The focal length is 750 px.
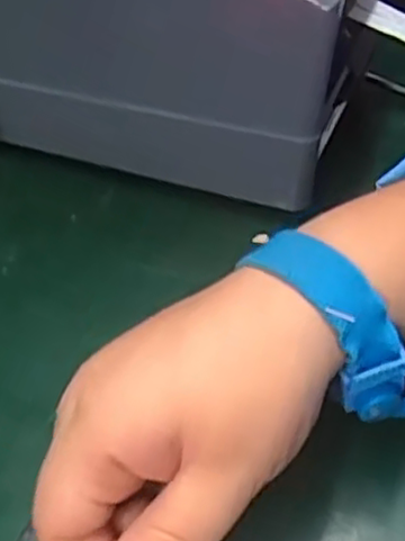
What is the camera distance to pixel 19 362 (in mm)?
328

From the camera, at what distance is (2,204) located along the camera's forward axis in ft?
1.26

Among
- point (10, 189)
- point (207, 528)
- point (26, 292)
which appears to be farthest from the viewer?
point (10, 189)

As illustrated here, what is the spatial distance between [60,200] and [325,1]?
0.573 feet

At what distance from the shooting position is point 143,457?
210mm

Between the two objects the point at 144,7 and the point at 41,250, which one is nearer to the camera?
the point at 144,7

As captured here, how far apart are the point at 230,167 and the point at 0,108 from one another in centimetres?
12.8

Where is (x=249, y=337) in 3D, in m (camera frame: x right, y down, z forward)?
(0.013, 0.019, 0.216)

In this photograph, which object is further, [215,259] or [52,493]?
[215,259]

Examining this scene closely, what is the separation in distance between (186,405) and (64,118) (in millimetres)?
210

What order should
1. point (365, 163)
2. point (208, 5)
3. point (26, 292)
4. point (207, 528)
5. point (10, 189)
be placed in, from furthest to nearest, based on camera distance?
point (365, 163) > point (10, 189) > point (26, 292) > point (208, 5) > point (207, 528)

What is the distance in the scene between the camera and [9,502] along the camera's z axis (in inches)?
11.09

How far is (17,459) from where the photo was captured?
0.29 m

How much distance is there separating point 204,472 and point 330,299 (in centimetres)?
6.1

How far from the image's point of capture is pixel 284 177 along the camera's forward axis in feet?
1.12

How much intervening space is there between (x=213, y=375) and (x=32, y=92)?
0.717ft

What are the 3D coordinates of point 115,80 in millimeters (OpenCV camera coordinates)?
(-39, -86, 339)

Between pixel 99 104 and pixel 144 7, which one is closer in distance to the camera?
pixel 144 7

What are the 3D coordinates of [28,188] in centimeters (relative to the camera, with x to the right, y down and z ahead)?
(-8.8, -4.2, 39.0)

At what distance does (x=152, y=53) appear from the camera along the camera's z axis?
0.32 metres

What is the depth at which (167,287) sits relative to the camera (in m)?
0.35

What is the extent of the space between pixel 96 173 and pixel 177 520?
0.720ft

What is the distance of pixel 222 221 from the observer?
364 millimetres
